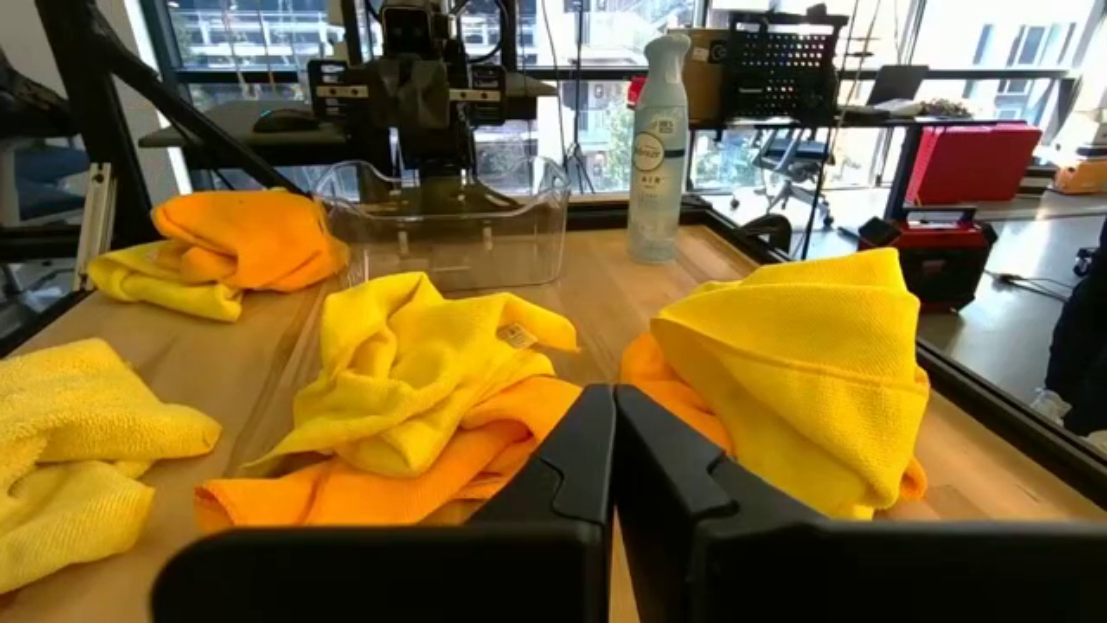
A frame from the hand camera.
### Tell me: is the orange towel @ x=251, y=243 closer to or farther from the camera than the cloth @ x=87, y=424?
Farther.

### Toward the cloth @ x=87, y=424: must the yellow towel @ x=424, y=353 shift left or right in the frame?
Left.

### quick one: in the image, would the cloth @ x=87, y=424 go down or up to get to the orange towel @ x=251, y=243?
Up.

